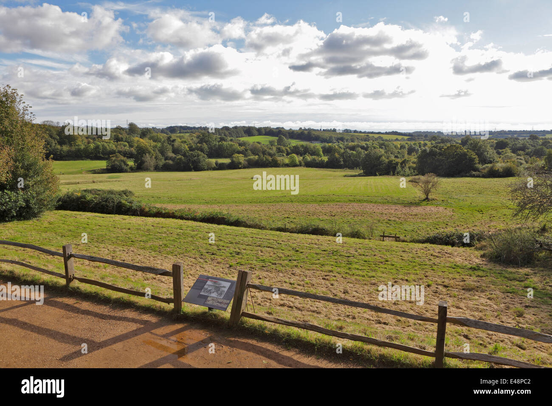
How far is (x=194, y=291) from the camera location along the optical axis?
8.23m

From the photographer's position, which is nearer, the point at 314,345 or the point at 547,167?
the point at 314,345

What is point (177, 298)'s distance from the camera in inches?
328

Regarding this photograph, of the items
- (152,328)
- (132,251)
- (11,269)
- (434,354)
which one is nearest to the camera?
(434,354)

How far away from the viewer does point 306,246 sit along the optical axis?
2288 cm

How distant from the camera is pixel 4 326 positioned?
25.3 ft

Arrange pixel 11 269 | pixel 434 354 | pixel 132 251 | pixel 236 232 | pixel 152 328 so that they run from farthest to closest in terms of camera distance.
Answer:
1. pixel 236 232
2. pixel 132 251
3. pixel 11 269
4. pixel 152 328
5. pixel 434 354

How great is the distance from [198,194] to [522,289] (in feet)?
168

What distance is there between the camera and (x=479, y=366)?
6.78m

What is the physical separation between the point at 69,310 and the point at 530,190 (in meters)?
24.3

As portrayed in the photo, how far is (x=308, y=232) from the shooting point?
96.4 feet

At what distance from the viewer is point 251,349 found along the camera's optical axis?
274 inches

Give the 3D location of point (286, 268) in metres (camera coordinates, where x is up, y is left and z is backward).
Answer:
(-3.61, -0.57, -17.61)

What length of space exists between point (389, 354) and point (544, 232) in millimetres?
23512

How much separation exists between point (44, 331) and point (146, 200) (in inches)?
1767

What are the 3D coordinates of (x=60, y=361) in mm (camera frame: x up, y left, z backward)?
(-3157, 4290, -6371)

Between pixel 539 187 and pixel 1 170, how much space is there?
3480 cm

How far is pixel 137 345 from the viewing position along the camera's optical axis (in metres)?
6.93

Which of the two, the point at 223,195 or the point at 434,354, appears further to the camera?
the point at 223,195

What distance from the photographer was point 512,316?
12.2 metres

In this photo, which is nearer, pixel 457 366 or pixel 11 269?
pixel 457 366

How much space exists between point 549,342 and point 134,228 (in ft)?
87.1

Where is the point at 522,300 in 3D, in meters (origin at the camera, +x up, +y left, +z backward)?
(-4.21, -10.62, -13.81)
